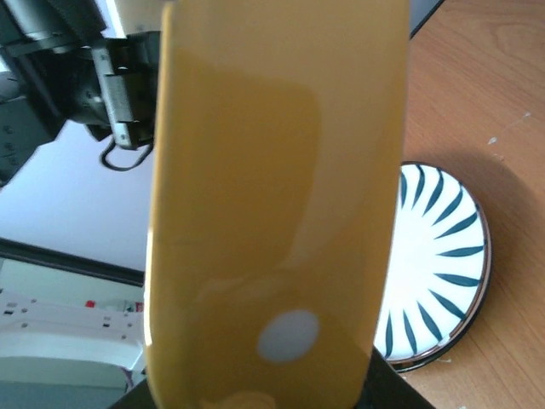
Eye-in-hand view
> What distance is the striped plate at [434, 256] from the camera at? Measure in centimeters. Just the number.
30
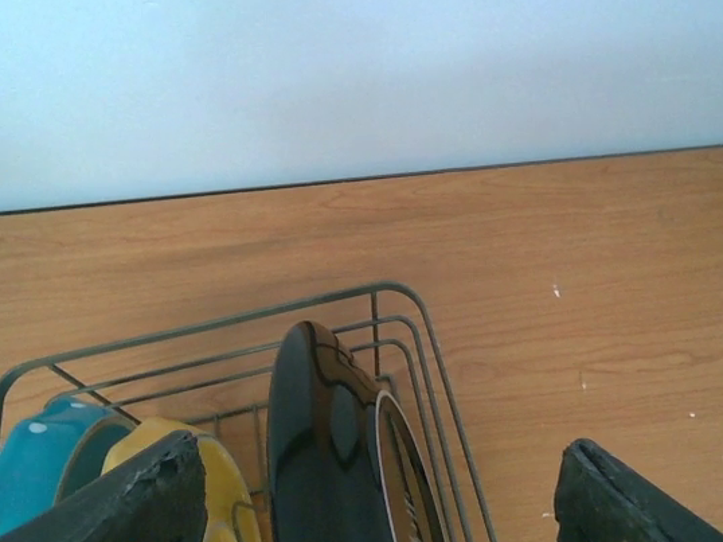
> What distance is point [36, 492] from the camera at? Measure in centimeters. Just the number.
21
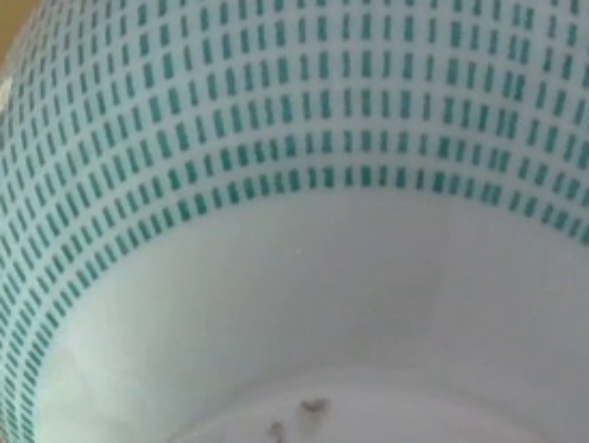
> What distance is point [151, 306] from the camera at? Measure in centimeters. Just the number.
8
